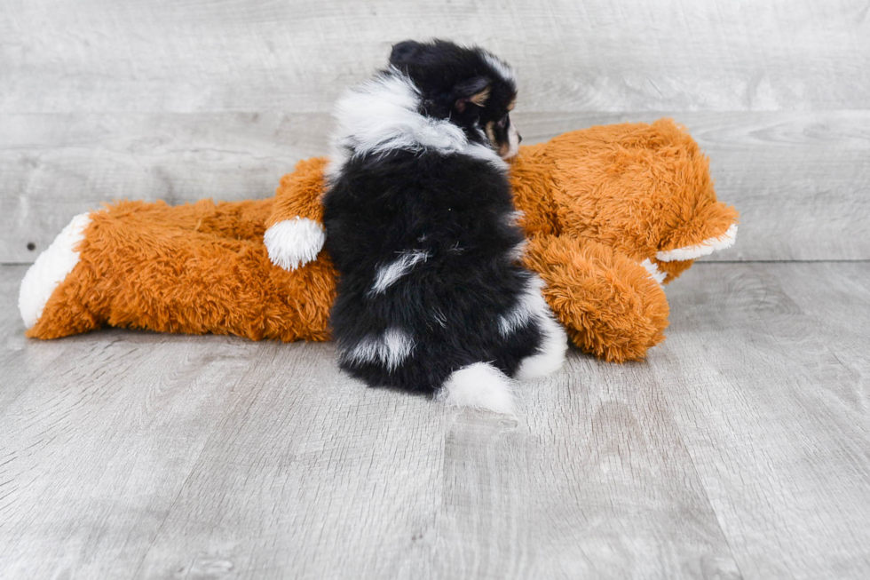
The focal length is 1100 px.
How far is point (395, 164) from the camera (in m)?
0.799
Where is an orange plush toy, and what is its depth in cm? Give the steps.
Pixel: (285, 274)
Endpoints: (24, 285), (732, 216)
Apparent span = √((732 - 24)² + (285 - 216)²) = 711 px
True span ≈ 58.4 cm
Distance from the camera = focal length × true span / apparent span = 1100 × 58.4 / 711 = 90.4 cm
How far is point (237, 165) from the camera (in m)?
1.105
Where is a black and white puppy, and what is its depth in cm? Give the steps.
Pixel: (435, 233)
Endpoints: (411, 41), (454, 403)
Apparent span = √((454 - 411)² + (403 - 41)²) = 365 px
True span ≈ 26.9 cm
Distance from the camera = focal length × true span / apparent span = 1100 × 26.9 / 365 = 81.1 cm
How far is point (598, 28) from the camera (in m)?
1.060
